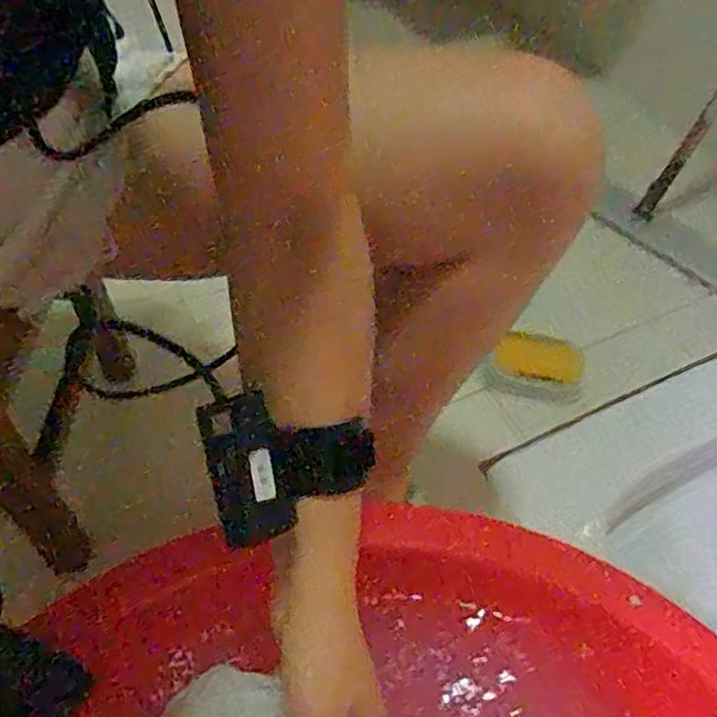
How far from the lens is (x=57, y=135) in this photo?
39.9 centimetres

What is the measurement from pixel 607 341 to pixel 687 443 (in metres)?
0.257

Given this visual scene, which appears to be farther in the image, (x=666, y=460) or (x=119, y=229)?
(x=666, y=460)

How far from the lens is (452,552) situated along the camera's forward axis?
54.7 centimetres

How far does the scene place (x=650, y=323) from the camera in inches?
42.60

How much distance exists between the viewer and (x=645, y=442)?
4.046 ft

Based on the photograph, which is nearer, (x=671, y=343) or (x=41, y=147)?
(x=41, y=147)

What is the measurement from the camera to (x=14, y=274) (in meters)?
0.419

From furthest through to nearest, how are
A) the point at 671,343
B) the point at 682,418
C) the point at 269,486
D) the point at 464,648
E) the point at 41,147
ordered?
the point at 682,418 → the point at 671,343 → the point at 464,648 → the point at 41,147 → the point at 269,486

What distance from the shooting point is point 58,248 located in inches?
16.76

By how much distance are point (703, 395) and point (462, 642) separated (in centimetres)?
85.3

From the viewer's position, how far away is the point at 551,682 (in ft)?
1.639

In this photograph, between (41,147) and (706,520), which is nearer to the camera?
(41,147)

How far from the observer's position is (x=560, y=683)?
0.499m

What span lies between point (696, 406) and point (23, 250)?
44.64 inches

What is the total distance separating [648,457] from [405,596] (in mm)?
856

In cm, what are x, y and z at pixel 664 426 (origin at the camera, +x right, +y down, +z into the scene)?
(57.7, 12.9, 120.8)

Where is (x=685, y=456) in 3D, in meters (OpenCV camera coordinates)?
(0.600, 0.180, 1.178)

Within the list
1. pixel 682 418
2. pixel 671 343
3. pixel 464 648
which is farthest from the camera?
pixel 682 418

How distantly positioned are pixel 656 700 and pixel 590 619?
0.069 meters

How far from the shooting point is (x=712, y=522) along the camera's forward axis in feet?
3.688

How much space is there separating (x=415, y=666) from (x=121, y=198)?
16.42 inches

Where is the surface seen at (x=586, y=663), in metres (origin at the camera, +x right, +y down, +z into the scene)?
(0.177, 0.238, 0.500)
